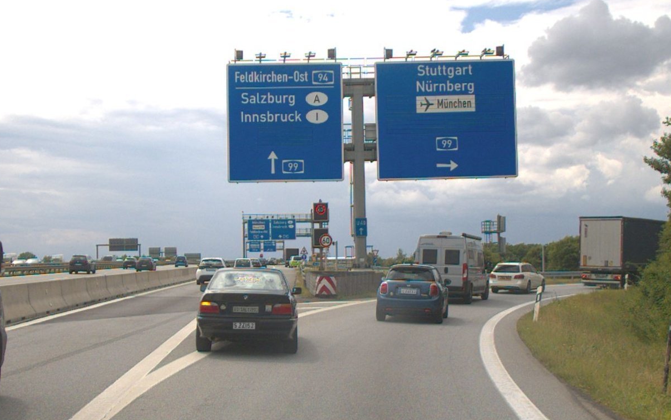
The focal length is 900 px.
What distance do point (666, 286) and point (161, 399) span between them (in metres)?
17.9

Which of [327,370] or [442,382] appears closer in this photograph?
[442,382]

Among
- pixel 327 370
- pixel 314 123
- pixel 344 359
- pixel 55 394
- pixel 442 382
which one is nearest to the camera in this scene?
pixel 55 394

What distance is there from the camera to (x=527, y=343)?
17.5 metres

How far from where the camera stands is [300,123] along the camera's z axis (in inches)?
1768

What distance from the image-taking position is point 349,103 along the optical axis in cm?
4717

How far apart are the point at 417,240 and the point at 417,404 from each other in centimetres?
2490

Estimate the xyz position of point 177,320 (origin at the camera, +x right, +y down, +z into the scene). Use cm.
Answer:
(-395, 260, 2211)

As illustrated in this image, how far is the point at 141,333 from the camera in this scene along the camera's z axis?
18016 mm

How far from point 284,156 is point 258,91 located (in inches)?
132

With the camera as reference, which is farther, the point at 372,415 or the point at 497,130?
the point at 497,130

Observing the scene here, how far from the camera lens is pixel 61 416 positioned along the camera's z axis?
8.38m

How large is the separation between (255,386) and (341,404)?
162cm

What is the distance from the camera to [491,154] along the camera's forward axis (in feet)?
150

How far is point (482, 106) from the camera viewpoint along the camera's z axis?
45.8m

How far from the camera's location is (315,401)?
31.9ft

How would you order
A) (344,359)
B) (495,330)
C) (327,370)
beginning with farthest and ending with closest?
(495,330), (344,359), (327,370)

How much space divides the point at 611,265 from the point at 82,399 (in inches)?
1860

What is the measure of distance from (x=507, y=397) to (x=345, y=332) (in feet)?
29.6

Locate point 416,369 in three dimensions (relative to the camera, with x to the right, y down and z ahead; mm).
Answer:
(1166, 2186, 13011)

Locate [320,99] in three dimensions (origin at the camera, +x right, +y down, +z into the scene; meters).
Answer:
(-0.76, -5.22, 45.09)

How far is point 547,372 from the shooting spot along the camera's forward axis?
12955mm

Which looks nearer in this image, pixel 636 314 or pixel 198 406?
pixel 198 406
